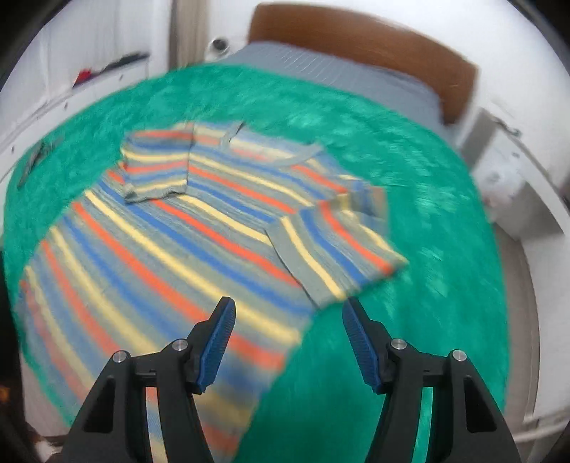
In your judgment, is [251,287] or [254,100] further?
[254,100]

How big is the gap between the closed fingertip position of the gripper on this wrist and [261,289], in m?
0.069

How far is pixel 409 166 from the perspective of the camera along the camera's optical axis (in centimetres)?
39.3

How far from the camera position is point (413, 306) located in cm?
20.9

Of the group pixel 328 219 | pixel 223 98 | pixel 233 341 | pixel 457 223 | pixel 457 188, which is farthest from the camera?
pixel 223 98

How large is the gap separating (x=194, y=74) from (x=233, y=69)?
19.2 centimetres

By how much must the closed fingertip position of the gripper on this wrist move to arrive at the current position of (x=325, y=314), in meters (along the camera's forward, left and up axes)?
(0.063, -0.033, -0.029)

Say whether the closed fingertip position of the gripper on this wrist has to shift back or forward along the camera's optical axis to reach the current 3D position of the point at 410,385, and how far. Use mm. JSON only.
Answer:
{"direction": "back", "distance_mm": 78}

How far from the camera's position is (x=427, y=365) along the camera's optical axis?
6.4 cm

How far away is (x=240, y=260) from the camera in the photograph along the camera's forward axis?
20.6cm

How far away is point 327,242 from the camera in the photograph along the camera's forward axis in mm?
230

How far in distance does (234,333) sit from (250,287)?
45 millimetres

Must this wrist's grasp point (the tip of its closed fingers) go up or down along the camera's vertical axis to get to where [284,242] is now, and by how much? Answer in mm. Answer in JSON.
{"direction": "up", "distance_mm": 37}

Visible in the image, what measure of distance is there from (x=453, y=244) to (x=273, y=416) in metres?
0.331

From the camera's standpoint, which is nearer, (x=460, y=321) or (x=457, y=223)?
(x=460, y=321)

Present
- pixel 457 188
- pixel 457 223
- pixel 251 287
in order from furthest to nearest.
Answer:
pixel 457 188
pixel 457 223
pixel 251 287

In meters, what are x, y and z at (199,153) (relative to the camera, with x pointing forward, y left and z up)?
(0.304, 0.141, 0.142)

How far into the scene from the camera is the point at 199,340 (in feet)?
0.252

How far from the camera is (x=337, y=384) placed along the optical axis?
155mm

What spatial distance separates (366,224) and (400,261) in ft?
0.201

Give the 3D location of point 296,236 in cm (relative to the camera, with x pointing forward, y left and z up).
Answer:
(23.2, -0.9, 0.7)

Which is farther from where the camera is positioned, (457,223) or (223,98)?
(223,98)

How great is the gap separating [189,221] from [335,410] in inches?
9.22

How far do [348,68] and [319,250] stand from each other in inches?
53.70

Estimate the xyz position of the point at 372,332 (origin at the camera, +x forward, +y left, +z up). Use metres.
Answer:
(0.083, -0.036, -0.038)

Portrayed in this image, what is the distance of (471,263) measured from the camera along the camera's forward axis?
25.2 cm

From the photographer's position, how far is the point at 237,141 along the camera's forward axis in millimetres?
338
